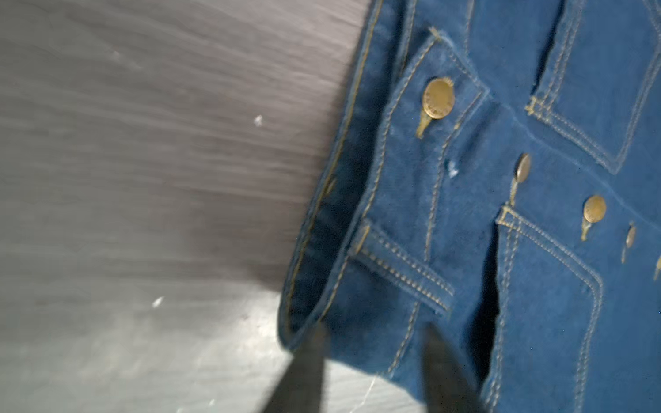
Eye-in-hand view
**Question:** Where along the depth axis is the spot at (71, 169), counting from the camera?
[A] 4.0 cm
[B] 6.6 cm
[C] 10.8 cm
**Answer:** C

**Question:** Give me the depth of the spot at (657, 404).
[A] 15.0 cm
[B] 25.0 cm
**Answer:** B

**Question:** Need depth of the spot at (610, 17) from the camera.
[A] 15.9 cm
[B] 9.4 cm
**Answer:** A

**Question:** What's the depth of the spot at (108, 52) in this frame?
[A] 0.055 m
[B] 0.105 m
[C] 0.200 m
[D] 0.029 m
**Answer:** B

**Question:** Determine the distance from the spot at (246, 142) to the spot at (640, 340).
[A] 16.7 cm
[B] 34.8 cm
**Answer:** B

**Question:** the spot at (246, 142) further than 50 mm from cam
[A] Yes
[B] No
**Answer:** A

